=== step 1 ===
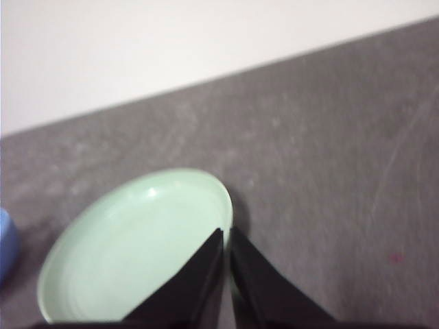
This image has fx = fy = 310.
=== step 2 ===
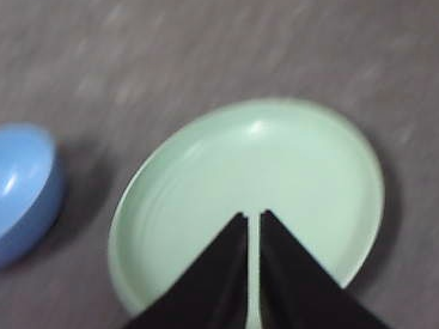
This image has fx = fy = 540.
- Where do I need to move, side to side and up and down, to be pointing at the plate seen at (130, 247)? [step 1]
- In the plane perpendicular to the gripper's axis, the tool must move to align with the plate seen at (130, 247) by 101 mm left and 131 mm down.
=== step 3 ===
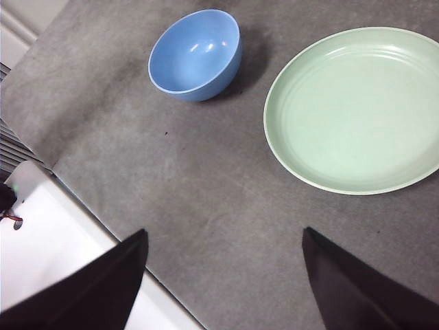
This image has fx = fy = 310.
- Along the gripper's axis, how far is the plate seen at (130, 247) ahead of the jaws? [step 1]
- Ignoring sideways offset, the plate seen at (130, 247) is ahead of the fingertips along the gripper's axis by 172 mm.
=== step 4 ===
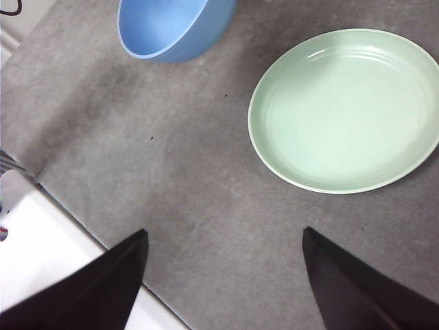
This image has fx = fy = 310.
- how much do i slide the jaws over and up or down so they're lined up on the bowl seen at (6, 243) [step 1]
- To line the gripper up with the bowl seen at (6, 243), it should move 238 mm left and 131 mm down.
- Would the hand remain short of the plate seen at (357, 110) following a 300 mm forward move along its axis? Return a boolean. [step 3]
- False
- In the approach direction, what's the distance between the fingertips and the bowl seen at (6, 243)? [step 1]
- Along the gripper's pointing direction, the bowl seen at (6, 243) lies ahead of the fingertips by 178 mm.
